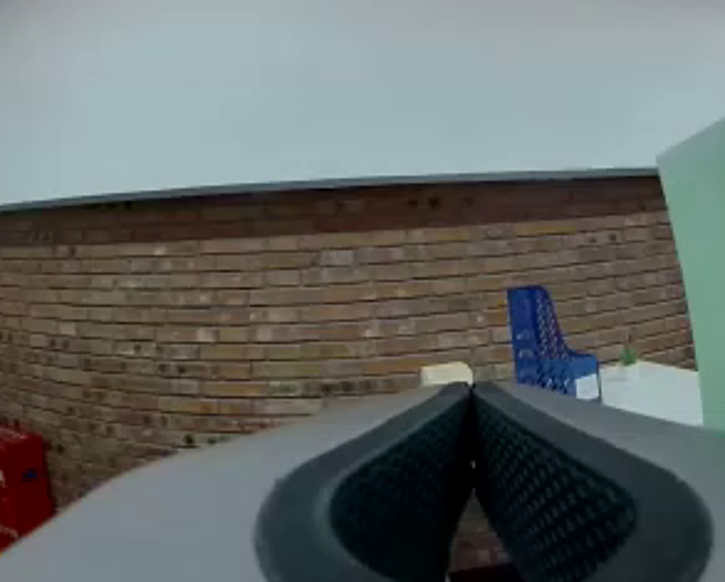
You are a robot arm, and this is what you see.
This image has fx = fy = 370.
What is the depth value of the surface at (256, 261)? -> ~127.6 centimeters.
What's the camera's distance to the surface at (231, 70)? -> ~114.1 centimeters.
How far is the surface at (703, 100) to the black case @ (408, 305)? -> Not visible.
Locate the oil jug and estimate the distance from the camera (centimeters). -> Not visible.
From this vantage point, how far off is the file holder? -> ~91.7 centimeters.
